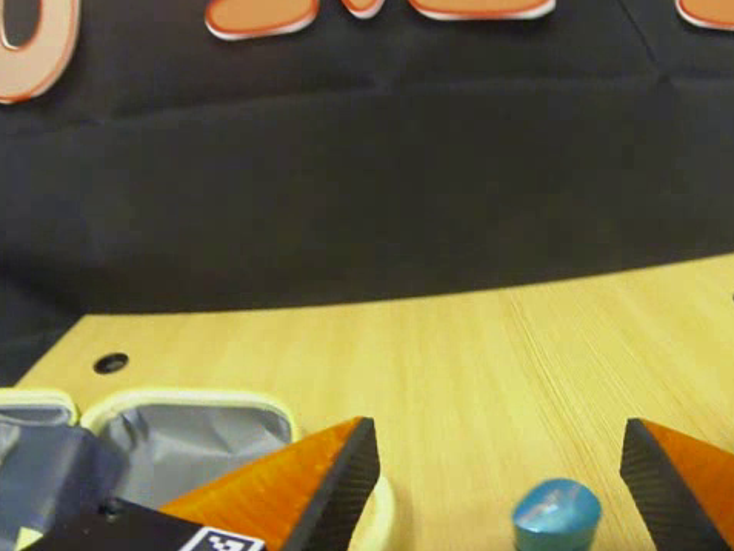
the spot at (x=465, y=439) range from camera	0.42 m.
estimated depth of the spot at (x=554, y=359)	0.50 m.
viewer distance to the spot at (x=491, y=10)	0.45 m.
